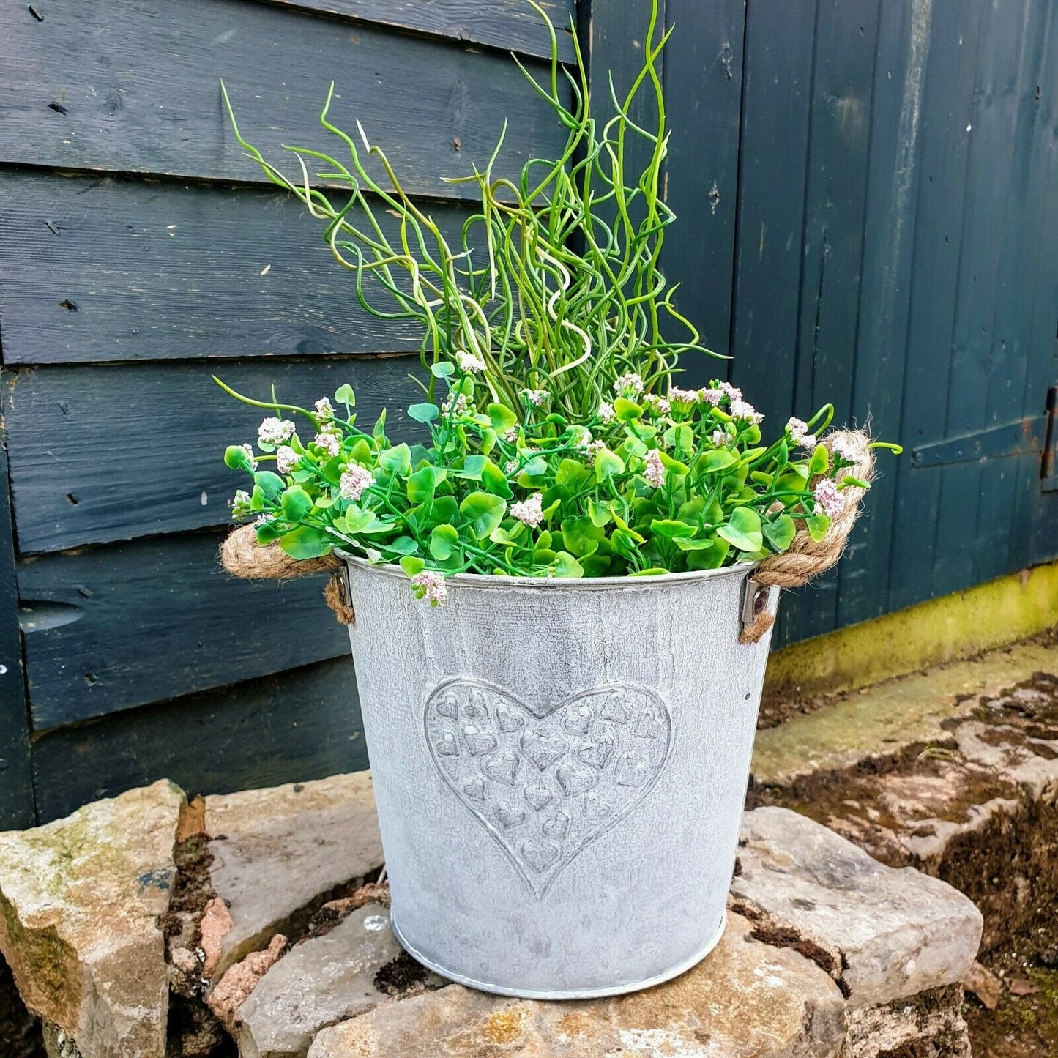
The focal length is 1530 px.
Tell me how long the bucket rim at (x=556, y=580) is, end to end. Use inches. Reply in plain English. That's around 7.9 inches.
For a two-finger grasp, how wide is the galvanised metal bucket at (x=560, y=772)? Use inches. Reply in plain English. 8.7 inches, roughly.
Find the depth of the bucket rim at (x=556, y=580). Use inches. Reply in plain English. Around 29.9 inches.
